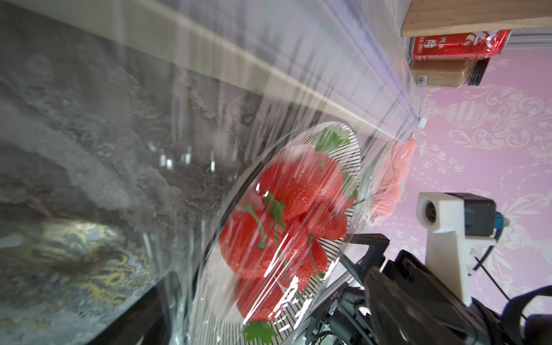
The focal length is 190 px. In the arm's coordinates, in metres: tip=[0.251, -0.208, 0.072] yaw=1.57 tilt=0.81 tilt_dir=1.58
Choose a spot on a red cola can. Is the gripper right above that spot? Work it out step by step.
Red cola can: pixel (470, 46)
Going straight down, the gripper lands at: (210, 219)
Offset right in the picture: about 0.394 m
Offset up in the picture: about 0.112 m
Picture right, in the arm's axes = (cos(yaw), sin(yaw)) = (cos(1.57), sin(1.57)) = (0.001, 1.000)
Picture up, in the arm's axes = (-sin(yaw), cos(yaw)) = (-1.000, 0.001)
Move = offset right * picture right + offset up * picture up = 0.394 * (0.001, 1.000) + 0.112 * (-1.000, 0.001) = (-0.112, 0.394) m
New position = tip + move = (0.251, -0.208) + (-0.112, 0.394) = (0.139, 0.186) m
Length of the move = sqrt((-0.112)^2 + 0.394^2) = 0.410 m
Lined up (within 0.02 m)? 0.410 >= 0.02, so no
